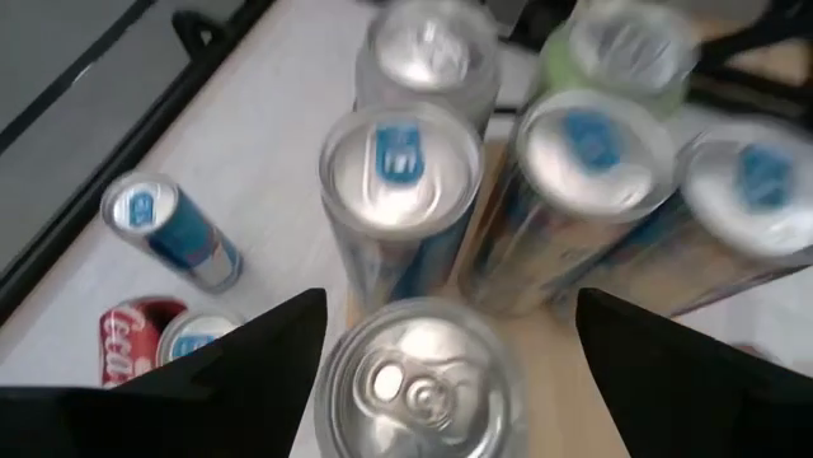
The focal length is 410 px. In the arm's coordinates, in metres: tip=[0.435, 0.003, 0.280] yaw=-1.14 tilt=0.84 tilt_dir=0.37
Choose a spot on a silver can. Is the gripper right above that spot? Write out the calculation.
Silver can: pixel (422, 381)
Spot straight below the gripper: (441, 318)
Gap right in the picture ≈ -0.006 m
Gap up in the picture ≈ -0.018 m
Picture right, in the arm's axes = (cos(yaw), sin(yaw)) = (cos(-1.14), sin(-1.14)) = (0.418, -0.909)
Picture up, in the arm's axes = (-sin(yaw), cos(yaw)) = (0.909, 0.418)
Move = gap right × picture right + gap up × picture up = -0.006 × (0.418, -0.909) + (-0.018) × (0.909, 0.418) = (-0.019, -0.002) m
Goal = tip + move = (0.435, 0.003) + (-0.019, -0.002) = (0.416, 0.001) m
Length of the move = √((-0.019)² + (-0.002)²) = 0.019 m
Lined up (within 0.02 m)? 0.019 < 0.02, so yes
